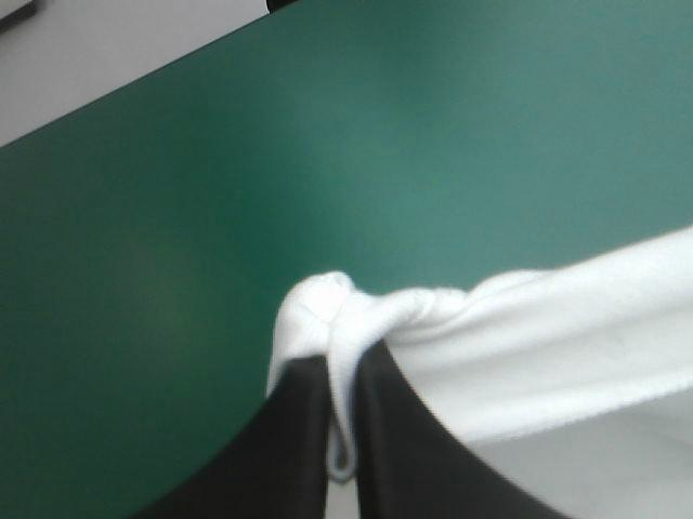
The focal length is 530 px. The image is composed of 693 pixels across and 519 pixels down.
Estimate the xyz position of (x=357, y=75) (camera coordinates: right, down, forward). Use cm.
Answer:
(1.3, -12.9, 43.9)

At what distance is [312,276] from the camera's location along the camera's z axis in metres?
0.380

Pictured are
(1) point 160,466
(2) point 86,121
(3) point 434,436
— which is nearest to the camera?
(3) point 434,436

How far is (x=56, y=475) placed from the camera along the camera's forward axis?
373 millimetres

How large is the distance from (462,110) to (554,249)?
125 millimetres

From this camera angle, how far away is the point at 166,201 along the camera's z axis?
0.438 metres

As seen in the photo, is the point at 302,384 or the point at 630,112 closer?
the point at 302,384

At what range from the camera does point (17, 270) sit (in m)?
0.450

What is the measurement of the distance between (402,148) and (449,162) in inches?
1.50

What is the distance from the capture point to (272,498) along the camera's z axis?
61 millimetres

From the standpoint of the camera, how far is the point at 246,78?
467mm

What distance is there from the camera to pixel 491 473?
0.069m

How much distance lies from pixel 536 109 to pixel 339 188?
15.3 cm

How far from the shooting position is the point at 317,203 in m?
0.401

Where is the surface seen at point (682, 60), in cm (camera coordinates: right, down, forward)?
(23.5, -12.0, 37.3)

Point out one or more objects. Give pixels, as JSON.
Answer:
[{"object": "bunched hem", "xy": [337, 314]}]

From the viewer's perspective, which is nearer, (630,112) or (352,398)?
(352,398)
